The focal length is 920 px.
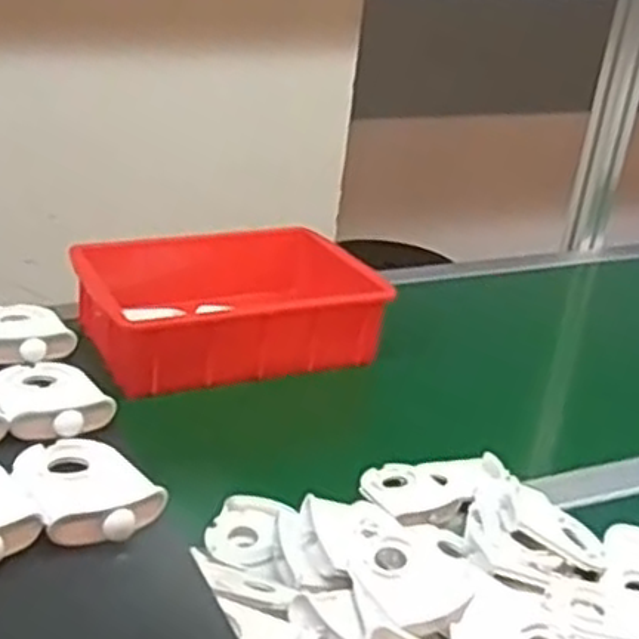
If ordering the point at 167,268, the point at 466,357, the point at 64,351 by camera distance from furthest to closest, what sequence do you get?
1. the point at 466,357
2. the point at 167,268
3. the point at 64,351

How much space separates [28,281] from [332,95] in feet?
1.840

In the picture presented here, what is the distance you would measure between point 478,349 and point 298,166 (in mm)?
409

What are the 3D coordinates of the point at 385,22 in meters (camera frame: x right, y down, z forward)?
(0.147, -0.683, 2.139)

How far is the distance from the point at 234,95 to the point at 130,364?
24.84 inches

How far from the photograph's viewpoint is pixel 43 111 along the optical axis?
49.47 inches

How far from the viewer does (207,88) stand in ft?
4.385

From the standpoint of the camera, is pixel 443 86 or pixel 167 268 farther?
pixel 443 86

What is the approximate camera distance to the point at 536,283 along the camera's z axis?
141.5 centimetres

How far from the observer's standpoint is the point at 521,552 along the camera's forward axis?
68.1 centimetres

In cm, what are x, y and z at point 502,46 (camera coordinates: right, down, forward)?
(42.3, -64.5, 223.4)

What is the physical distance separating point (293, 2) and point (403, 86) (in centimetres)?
95.4

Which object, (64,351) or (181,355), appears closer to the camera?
(64,351)

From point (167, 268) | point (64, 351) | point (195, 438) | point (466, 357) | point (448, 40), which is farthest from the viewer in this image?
point (448, 40)

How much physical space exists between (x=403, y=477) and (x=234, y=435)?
16.6 cm

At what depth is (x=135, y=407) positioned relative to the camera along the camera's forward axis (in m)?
0.841

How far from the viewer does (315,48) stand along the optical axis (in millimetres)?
1390

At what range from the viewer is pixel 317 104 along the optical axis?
1.457m

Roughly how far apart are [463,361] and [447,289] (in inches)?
4.99

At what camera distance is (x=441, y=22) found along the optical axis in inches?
85.53

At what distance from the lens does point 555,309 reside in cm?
144.9

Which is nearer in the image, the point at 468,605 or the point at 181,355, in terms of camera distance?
the point at 468,605

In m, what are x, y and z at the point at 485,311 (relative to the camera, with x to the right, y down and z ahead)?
(0.236, -0.013, 1.378)
